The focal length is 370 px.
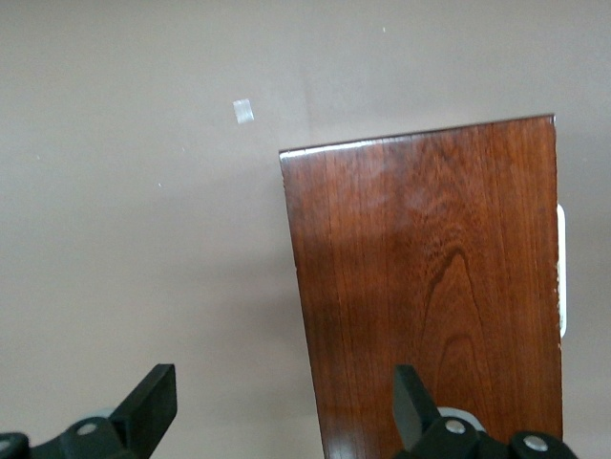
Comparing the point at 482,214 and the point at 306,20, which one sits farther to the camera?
the point at 306,20

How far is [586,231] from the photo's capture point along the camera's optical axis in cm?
56.3

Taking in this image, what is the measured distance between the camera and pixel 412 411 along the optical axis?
0.119 meters

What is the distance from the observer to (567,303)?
0.584m

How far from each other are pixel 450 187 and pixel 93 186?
0.501 meters

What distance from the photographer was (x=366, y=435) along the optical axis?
38.8 centimetres

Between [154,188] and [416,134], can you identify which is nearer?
[416,134]

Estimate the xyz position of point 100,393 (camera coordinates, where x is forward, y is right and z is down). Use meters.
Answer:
(0.610, -0.346, 0.266)

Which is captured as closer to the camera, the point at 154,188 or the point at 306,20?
the point at 306,20

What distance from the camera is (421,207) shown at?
347mm

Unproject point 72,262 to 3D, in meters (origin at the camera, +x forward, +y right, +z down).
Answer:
(0.572, -0.368, 0.045)

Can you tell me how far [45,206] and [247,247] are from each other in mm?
313

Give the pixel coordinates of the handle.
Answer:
(560, 268)

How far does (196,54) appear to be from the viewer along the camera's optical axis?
51.8 cm

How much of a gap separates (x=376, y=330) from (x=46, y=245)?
51.9 centimetres

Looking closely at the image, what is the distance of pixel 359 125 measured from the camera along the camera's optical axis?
1.758ft

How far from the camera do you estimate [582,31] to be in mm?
513

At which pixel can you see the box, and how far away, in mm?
[431, 286], 360 mm

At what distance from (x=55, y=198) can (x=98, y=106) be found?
0.154 metres
